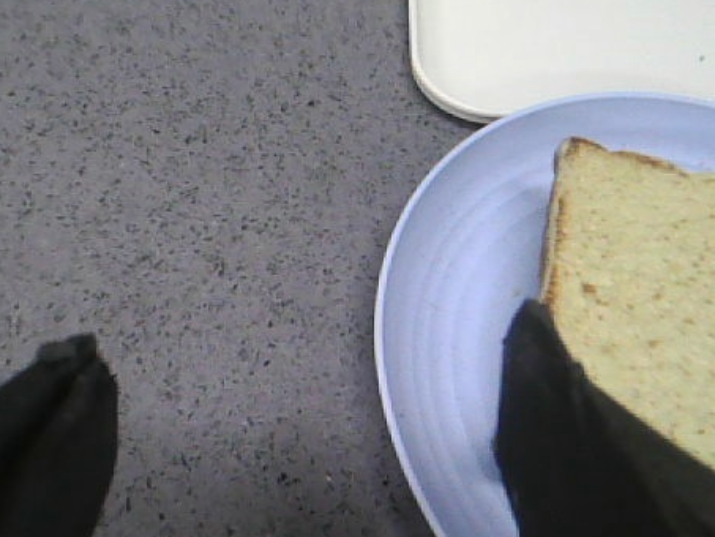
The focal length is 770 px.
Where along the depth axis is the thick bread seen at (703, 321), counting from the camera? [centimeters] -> 26.1 centimeters.
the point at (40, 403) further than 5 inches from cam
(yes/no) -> no
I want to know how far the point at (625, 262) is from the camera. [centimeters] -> Estimated at 26.9 centimeters.
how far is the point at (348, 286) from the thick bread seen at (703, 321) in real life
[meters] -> The distance is about 0.122 meters.
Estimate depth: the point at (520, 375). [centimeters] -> Its depth is about 11.1 centimeters.
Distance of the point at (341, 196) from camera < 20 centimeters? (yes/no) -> no
